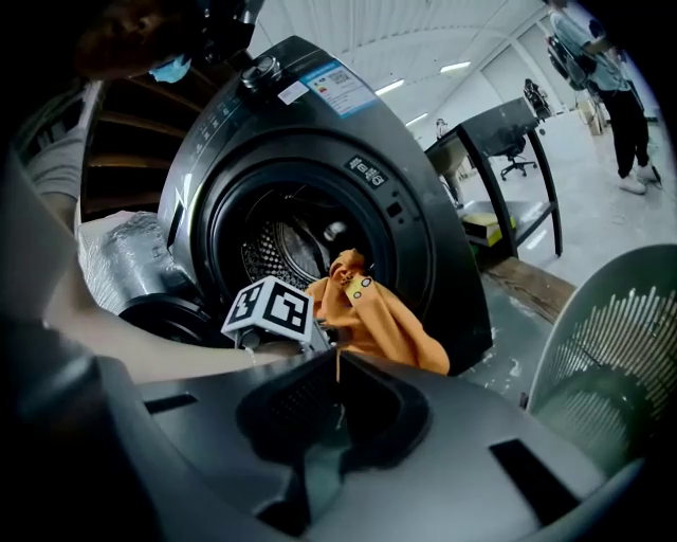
What distance separates the spot at 198,252 from the camera in millimetres? Just the number.
282
Please tell me the depth of the spot at 334,198 as seen from the camera. I need it in millimetres. Just the number.
222
Tell me the distance from the viewpoint to the black front-loading washing machine located at 349,160. I need it in millimetres. Just the number.
193
Tell me the distance between the camera and the spot at 287,251. I need it in millimetres. Just the number.
748
Tell me if the spot at 457,229 is nearer to the camera than 500 millimeters. Write 1 for yes and 0 for no.
1
Find the depth of the spot at 405,263. I need it in millimetres. Just the number.
244
Need depth of the spot at 272,186 from the camera. I need it in millimetres. Just the number.
230
The spot at 405,263 is how far from the black front-loading washing machine located at 349,160 in millimetres? Just the number.
174
